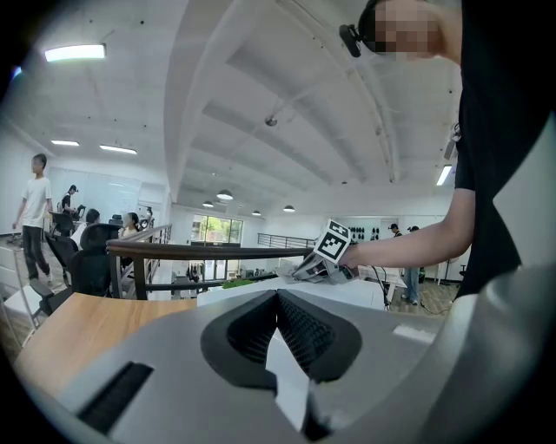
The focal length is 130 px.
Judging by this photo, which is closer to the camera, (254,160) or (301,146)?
(301,146)

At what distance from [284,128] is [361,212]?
160.20 inches

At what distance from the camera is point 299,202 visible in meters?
6.30

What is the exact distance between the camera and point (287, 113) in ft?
7.21

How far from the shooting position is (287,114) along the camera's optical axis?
7.348 feet

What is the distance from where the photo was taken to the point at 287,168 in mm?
4761

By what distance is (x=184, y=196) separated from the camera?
19.674 ft

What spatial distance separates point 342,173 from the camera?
4.62 meters

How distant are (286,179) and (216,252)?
5230 millimetres

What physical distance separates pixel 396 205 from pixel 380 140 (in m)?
2.92

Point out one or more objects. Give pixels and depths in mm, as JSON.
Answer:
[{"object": "microwave", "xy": [369, 293], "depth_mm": 329}]

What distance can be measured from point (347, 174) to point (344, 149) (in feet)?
5.39

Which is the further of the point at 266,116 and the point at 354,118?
the point at 266,116

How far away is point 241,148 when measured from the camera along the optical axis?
3.67 meters

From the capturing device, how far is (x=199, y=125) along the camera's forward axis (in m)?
2.60

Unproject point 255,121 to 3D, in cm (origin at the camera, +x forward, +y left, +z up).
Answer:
(259.7, 52.2, 236.9)

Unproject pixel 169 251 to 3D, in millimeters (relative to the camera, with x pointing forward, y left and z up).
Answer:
(604, 605, -161)

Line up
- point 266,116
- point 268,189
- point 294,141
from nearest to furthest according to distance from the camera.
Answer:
point 266,116, point 294,141, point 268,189
